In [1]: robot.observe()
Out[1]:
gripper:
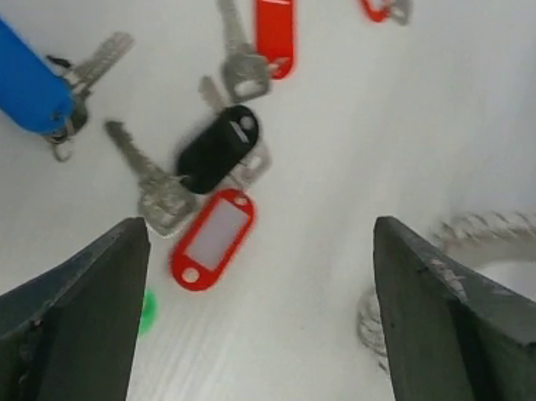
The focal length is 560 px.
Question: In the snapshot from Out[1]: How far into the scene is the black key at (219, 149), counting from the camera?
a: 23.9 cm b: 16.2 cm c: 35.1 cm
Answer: a

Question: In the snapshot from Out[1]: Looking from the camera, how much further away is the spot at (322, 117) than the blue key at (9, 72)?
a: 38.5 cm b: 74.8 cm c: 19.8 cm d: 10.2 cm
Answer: d

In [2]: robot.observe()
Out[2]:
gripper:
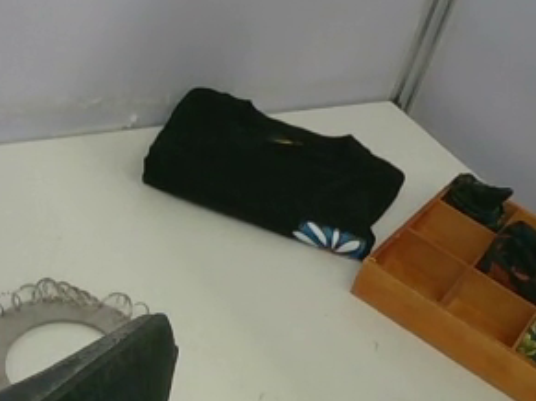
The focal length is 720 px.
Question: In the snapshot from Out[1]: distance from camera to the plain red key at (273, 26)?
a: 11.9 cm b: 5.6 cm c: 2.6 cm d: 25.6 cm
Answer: d

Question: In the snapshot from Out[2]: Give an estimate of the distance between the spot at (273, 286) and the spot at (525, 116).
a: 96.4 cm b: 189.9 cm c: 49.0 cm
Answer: c

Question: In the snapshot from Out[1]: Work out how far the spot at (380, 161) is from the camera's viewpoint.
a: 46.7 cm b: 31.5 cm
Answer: b

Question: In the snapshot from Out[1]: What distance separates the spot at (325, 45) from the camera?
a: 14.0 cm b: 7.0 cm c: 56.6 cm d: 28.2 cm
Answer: d

